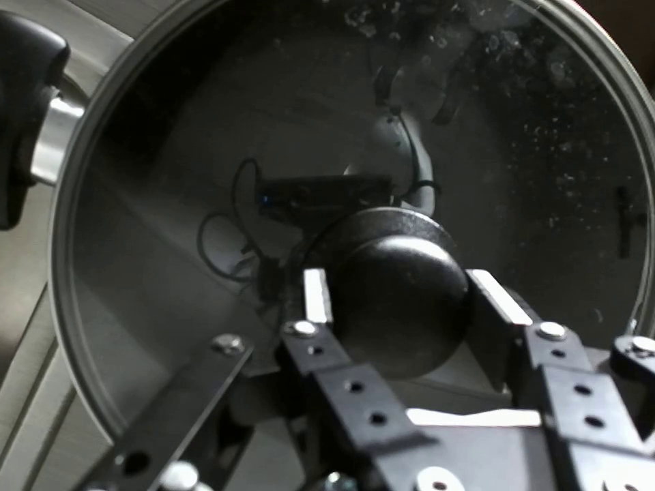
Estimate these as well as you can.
Estimate how far from the lens the lid near x=170, y=178 is. I need it in metres.
Answer:
The lid near x=170, y=178 sits about 0.209 meters away.
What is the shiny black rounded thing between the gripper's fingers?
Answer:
A lid knob
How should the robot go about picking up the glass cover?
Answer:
Grip the knob firmly and lift straight up
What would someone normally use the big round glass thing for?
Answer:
It is normally used to cover a pot or pan while cooking.
